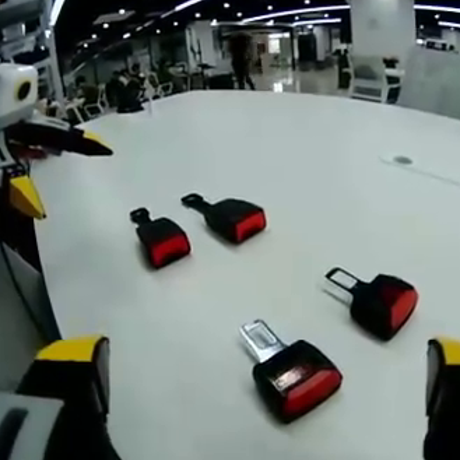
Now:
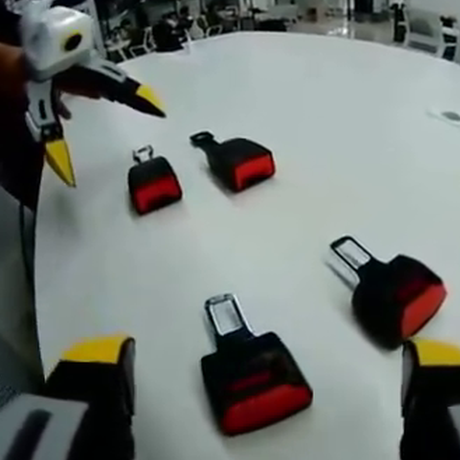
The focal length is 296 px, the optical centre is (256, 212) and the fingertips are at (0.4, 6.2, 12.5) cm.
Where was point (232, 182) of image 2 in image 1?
[233, 236]
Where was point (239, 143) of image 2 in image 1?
[231, 203]
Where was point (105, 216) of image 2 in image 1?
[121, 272]
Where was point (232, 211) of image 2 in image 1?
[236, 260]
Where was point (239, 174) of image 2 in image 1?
[240, 229]
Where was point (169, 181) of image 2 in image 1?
[179, 237]
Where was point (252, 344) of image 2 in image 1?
[287, 351]
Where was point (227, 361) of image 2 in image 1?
[273, 366]
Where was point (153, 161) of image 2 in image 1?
[156, 222]
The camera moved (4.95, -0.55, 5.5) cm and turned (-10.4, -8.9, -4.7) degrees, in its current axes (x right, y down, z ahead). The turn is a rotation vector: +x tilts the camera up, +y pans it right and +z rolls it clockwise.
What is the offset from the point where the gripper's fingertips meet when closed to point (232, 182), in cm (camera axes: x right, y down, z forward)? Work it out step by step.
In image 1: (233, 236)
Lens distortion: small
Corrected for the turn = (233, 236) rotated by (10.4, 8.9, 4.7) degrees = (279, 182)
Shift in x = 279 − 232 = 47 px
Pixels from centre = 279 − 256 = 23 px
Depth = (focal length × move right − pixels from centre × move ahead) / shift = (296 × 4.95 − 23 × 5.5) / 47 = (1465.2 − 126.5) / 47 = 1338.7 / 47 = 28.5 cm
Right of the camera = (x − centre x) × depth / focal length = (232 − 256) × 28.5 / 296 = -2.3 cm
Down from the camera = (y − centre y) × depth / focal length = (182 − 212) × 28.5 / 296 = -2.9 cm
From the fingertips = (right, down, depth) − fingertips = (-2.3, -2.9, 28.5) − (0.4, 6.2, 12.5) = (-2.7, -9.1, 16.0) cm
Between the fingers? no
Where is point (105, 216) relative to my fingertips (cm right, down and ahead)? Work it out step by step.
In image 1: (121, 272)
Lens distortion: large, but it has little effect on this depth
Corrected for the turn = (121, 272) rotated by (10.4, 8.9, 4.7) degrees = (173, 207)
Shift in x = 173 − 105 = 68 px
Pixels from centre = 173 − 256 = -83 px
Depth = (focal length × move right − pixels from centre × move ahead) / shift = (296 × 4.95 − (-83) × 5.5) / 68 = (1465.2 − (-456.5)) / 68 = 1921.7 / 68 = 28.3 cm
Right of the camera ≈ -15.8 cm
Down from the camera ≈ 0.3 cm
From the fingertips = (right, down, depth) − fingertips = (-15.8, 0.3, 28.3) − (0.4, 6.2, 12.5) = (-16.2, -5.9, 15.8) cm
Between the fingers? no
